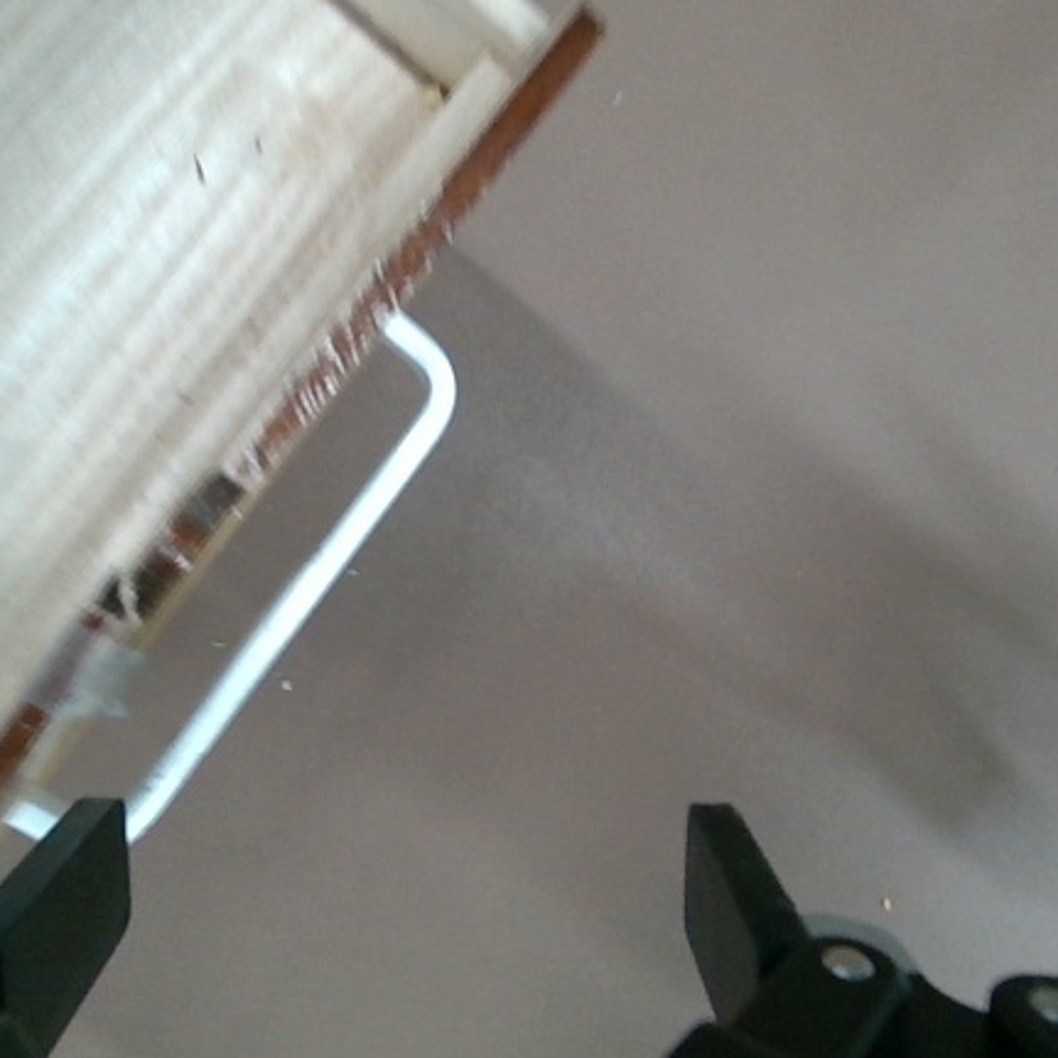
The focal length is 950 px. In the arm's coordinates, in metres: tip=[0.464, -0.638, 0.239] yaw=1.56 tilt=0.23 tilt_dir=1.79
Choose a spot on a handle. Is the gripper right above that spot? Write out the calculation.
Handle: pixel (254, 661)
Going straight down, the gripper lands at: (314, 624)
Offset right in the image: about -0.026 m
Offset up in the image: about -0.014 m
Image right, in the arm's axes = (cos(yaw), sin(yaw)) = (cos(1.56), sin(1.56)) = (0.011, 1.000)
Image up, in the arm's axes = (-sin(yaw), cos(yaw)) = (-1.000, 0.011)
Move = offset right * image right + offset up * image up = -0.026 * (0.011, 1.000) + (-0.014) * (-1.000, 0.011) = (0.014, -0.026) m
Goal = tip + move = (0.464, -0.638) + (0.014, -0.026) = (0.478, -0.664) m
Distance to move = sqrt(0.014^2 + (-0.026)^2) = 0.030 m
Lined up (within 0.02 m)? 0.030 >= 0.02, so no
